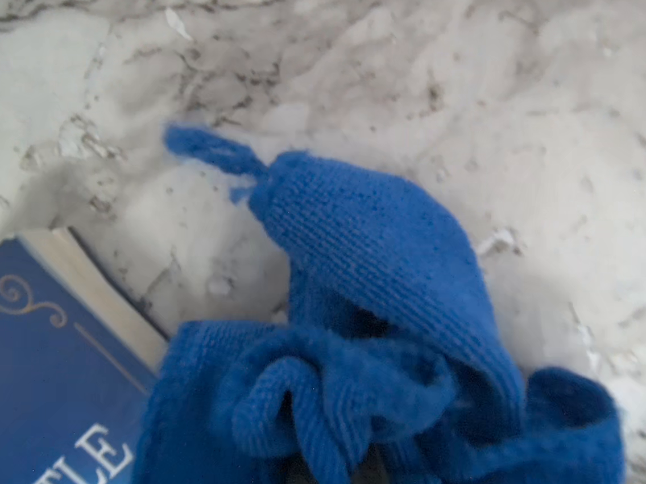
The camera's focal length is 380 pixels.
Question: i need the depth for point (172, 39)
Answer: 9.8 cm

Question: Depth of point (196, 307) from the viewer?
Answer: 10.8 cm

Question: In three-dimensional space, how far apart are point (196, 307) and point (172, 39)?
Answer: 6.7 cm

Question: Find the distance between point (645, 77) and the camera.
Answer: 9.3 cm

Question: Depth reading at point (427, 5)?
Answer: 9.3 cm

